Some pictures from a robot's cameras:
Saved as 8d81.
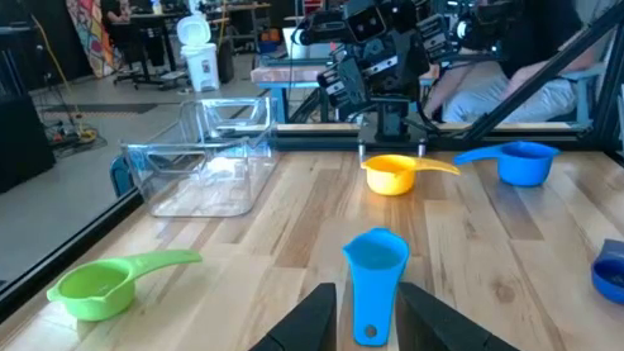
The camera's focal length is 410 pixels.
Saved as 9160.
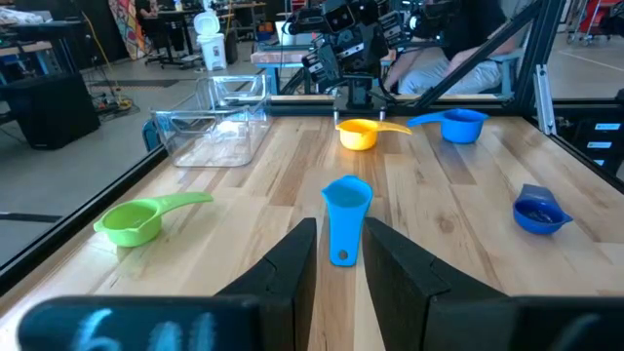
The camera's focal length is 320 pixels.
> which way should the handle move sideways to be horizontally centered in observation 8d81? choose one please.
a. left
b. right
b
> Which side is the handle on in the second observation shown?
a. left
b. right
a
